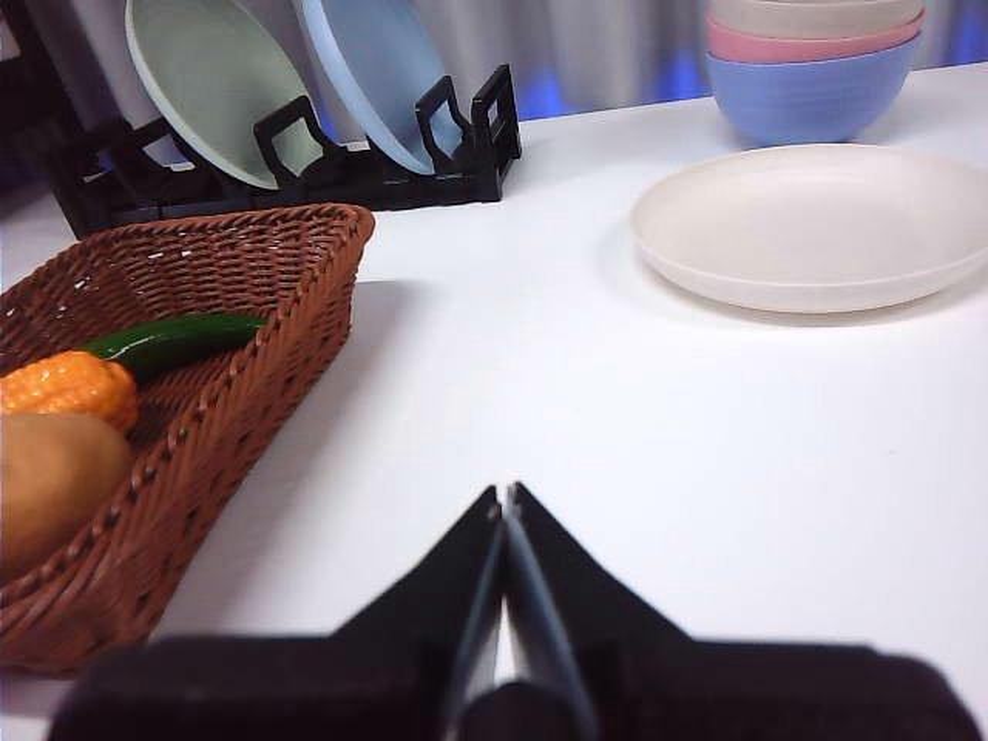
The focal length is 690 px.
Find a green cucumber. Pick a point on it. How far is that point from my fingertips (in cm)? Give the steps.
Where the fingertips would meet: pixel (511, 535), depth ≈ 12.3 cm
Green cucumber: pixel (170, 340), depth ≈ 37.3 cm
Ahead = object depth - fingertip depth = 37.3 - 12.3 = 25.0 cm
Right of the fingertips ≈ -18.0 cm
Down from the fingertips ≈ -4.5 cm
Straight-line distance = √(ahead² + right² + down²) = √(25.0² + (-18.0)² + (-4.5)²) = 31.1 cm
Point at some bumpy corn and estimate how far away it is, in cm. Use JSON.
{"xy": [70, 388], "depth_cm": 30.1}
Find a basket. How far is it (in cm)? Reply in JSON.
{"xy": [232, 372], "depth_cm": 27.4}
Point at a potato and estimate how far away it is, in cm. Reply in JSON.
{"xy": [48, 480], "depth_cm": 24.1}
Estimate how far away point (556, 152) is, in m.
0.67
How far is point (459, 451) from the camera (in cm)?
31.7
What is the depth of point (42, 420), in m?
0.26
